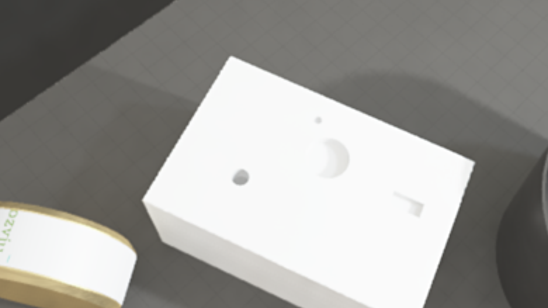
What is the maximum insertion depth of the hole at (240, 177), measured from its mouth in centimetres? 1.2 cm
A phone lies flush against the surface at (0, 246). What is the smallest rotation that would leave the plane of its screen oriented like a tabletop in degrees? 9°
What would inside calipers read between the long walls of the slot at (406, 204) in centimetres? 0.8 cm
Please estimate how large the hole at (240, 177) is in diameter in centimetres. 1.0 cm
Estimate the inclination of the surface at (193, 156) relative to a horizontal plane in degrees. 0°
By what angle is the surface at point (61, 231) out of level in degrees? 23°
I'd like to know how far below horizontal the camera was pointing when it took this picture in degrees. 67°
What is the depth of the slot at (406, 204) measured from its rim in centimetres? 0.4 cm
